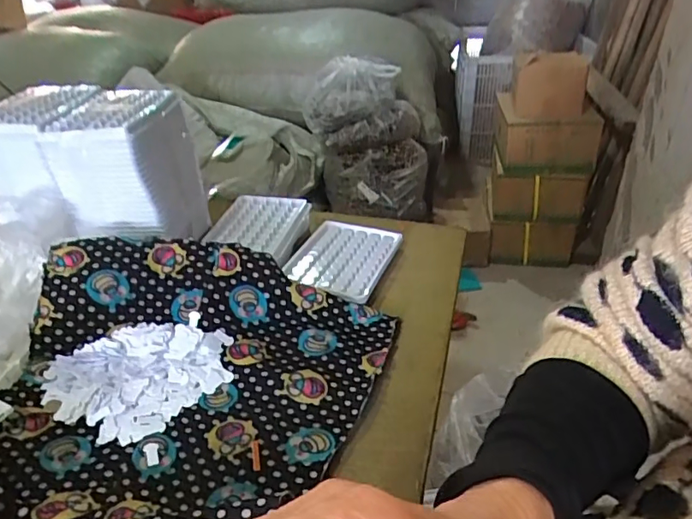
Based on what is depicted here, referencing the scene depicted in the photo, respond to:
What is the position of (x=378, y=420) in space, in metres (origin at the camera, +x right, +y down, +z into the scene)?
(0.024, 0.117, 0.381)

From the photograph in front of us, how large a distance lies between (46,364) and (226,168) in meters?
1.307

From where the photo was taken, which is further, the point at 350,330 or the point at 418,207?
the point at 418,207

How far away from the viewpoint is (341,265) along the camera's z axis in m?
0.541

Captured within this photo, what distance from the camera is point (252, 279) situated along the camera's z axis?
45.5 cm

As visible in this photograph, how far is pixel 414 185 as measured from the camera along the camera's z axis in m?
1.720

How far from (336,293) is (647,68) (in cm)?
189.9

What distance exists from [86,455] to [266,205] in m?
0.334

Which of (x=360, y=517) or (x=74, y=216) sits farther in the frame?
(x=74, y=216)

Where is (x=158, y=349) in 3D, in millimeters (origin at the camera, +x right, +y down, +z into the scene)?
(-152, 73, 422)

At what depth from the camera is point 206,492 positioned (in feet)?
1.075

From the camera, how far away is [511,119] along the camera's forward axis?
64.38 inches

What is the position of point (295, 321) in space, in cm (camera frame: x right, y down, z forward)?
(-4.4, 5.4, 45.4)

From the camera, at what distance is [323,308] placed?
0.462 m

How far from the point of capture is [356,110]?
1.717 metres

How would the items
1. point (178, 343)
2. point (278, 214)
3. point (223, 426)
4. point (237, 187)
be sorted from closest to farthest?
point (223, 426) → point (178, 343) → point (278, 214) → point (237, 187)

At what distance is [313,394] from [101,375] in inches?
6.51

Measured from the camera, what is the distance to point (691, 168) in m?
1.112

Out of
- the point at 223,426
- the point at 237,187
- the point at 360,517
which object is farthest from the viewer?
the point at 237,187

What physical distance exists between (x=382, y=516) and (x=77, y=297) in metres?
0.351

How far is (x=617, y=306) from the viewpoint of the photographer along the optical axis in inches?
12.31

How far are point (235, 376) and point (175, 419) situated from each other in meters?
0.054

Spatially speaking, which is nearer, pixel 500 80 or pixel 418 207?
pixel 418 207
